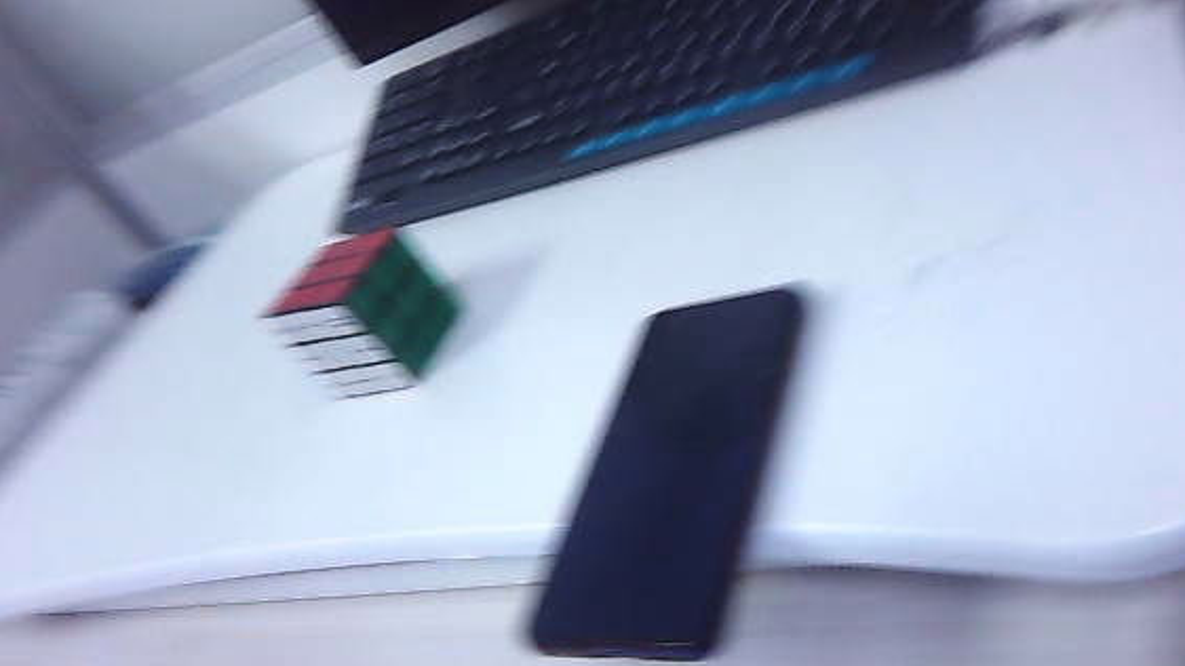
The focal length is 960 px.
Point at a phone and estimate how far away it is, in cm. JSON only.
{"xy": [671, 471], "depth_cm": 32.0}
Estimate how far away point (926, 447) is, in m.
0.294
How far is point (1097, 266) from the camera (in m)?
0.319
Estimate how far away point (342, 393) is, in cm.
49.2
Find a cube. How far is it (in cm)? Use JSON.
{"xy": [367, 310], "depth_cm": 44.8}
